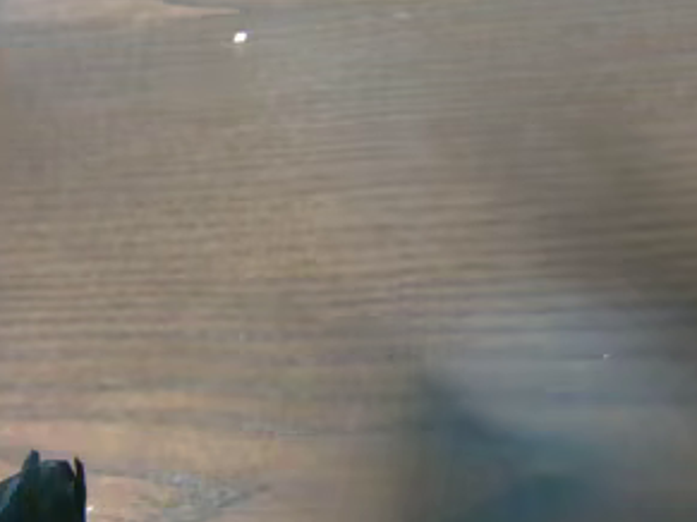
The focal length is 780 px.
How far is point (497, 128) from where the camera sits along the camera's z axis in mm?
251

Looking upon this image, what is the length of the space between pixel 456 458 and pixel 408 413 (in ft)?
0.058

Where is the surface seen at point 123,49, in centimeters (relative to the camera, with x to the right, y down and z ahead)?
(-8.3, -8.0, 30.4)

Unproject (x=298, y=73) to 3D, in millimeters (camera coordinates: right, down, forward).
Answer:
(-17, -67, 281)

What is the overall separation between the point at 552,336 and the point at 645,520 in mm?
53

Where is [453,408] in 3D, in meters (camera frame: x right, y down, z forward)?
(0.028, 0.039, 0.204)

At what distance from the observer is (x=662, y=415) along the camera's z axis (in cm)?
19.1

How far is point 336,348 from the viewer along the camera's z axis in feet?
0.723

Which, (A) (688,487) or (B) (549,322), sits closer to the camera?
(A) (688,487)

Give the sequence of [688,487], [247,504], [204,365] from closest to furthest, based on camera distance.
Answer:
[688,487]
[247,504]
[204,365]

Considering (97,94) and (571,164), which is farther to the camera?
(97,94)

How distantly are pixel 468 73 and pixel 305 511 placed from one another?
0.154 metres

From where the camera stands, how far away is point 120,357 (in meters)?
0.232

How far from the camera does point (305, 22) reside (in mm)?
294

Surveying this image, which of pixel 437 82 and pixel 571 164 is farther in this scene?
pixel 437 82

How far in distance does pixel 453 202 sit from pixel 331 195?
0.039m

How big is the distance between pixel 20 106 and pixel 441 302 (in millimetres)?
175

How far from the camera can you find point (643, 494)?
182 millimetres

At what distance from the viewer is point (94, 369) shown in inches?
9.13

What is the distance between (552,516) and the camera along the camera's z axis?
18.4 cm

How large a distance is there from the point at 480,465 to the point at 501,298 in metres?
0.049

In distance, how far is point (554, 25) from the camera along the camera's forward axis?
0.889ft

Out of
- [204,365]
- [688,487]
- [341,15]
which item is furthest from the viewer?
[341,15]
